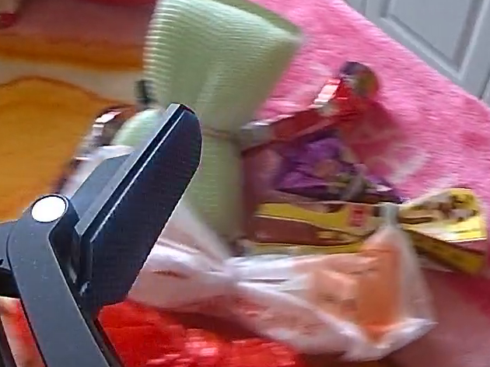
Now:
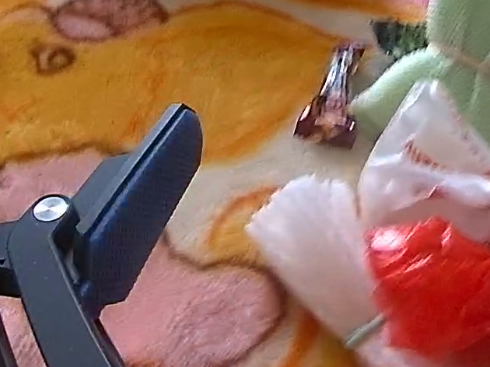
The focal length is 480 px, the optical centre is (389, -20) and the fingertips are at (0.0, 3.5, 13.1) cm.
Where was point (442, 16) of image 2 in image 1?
[152, 75]
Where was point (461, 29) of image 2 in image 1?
[168, 86]
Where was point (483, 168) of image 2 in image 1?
[174, 232]
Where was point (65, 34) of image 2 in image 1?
out of view
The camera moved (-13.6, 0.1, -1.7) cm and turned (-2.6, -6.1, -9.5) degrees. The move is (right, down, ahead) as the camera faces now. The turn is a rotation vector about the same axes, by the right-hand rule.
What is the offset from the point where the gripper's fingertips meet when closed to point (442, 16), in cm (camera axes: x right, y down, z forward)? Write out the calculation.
In image 1: (152, 75)
Lens distortion: too large to triangulate
Depth by eye ≈ 26.3 cm
Right of the camera = (x − centre x) × depth / focal length = (442 − 389) × 26.3 / 480 = 2.9 cm
Down from the camera = (y − centre y) × depth / focal length = (16 − (-20)) × 26.3 / 480 = 2.0 cm
From the fingertips = (right, down, depth) − fingertips = (2.9, 2.0, 26.3) − (0.0, 3.5, 13.1) = (2.9, -1.5, 13.2) cm
Between the fingers? no
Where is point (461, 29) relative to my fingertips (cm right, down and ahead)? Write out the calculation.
In image 1: (168, 86)
Lens distortion: too large to triangulate
Depth by eye ≈ 25.7 cm
Right of the camera = (x − centre x) × depth / focal length = (461 − 389) × 25.7 / 480 = 3.9 cm
Down from the camera = (y − centre y) × depth / focal length = (29 − (-20)) × 25.7 / 480 = 2.6 cm
From the fingertips = (right, down, depth) − fingertips = (3.9, 2.6, 25.7) − (0.0, 3.5, 13.1) = (3.9, -0.9, 12.6) cm
Between the fingers? no
